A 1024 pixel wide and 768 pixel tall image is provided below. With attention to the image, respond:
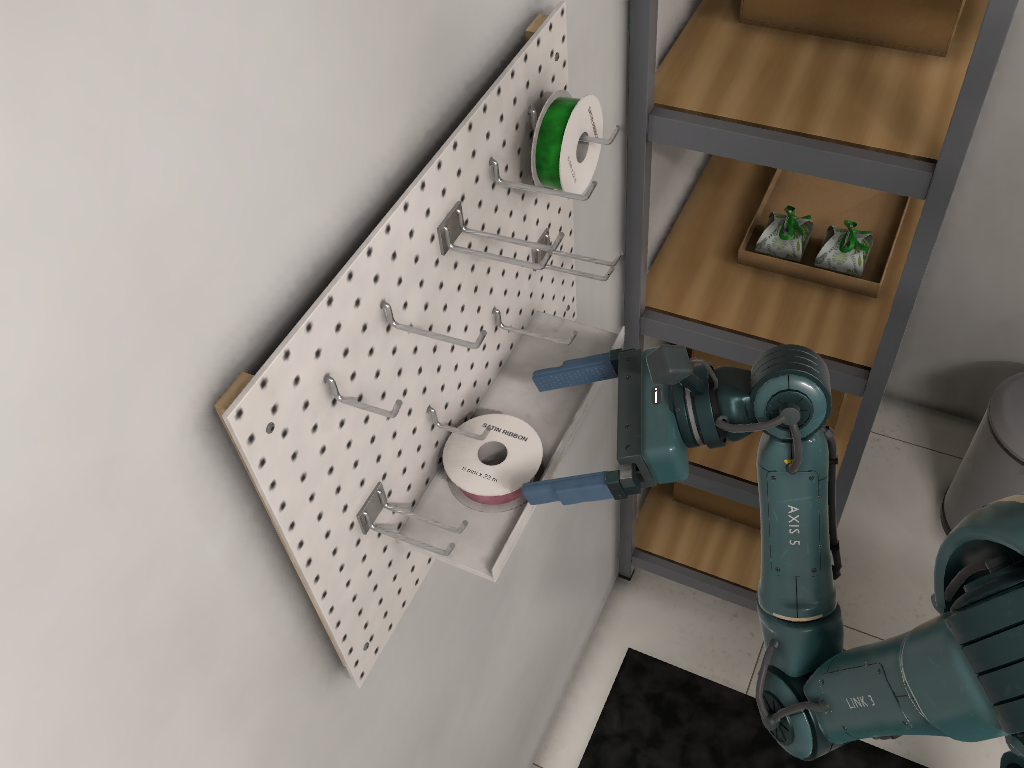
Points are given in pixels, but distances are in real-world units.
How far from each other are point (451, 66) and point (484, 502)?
0.370 m

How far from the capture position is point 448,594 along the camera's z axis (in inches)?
43.16

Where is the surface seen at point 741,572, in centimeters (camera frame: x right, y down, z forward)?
(45.4, 37.3, 191.6)

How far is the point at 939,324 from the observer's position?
2.070 meters

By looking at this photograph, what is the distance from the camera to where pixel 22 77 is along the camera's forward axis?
1.341 feet

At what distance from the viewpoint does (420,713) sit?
112.8cm

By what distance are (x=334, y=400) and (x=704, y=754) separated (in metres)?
1.383

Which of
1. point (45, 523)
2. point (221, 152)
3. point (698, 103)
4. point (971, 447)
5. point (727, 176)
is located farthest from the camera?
point (971, 447)

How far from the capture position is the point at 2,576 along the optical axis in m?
0.480

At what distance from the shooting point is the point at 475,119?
0.755 metres

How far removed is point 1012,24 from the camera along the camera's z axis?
1568 millimetres

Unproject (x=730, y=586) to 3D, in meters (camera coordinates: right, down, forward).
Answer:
(0.429, 0.397, 1.901)

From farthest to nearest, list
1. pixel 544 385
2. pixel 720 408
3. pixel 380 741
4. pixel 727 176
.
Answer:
pixel 727 176
pixel 380 741
pixel 544 385
pixel 720 408

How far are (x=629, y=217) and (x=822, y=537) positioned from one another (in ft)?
2.005

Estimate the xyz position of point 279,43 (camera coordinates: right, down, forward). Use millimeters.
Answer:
(-133, -194, 553)

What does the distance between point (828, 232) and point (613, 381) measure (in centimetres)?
39.6

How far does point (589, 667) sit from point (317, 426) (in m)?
1.387

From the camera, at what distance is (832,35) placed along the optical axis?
1.228 metres

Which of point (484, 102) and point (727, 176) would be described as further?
point (727, 176)

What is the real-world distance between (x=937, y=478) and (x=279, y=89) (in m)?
1.941

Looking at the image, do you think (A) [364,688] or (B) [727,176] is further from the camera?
(B) [727,176]

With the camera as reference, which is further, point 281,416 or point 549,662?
point 549,662

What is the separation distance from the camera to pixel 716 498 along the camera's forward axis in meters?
1.960
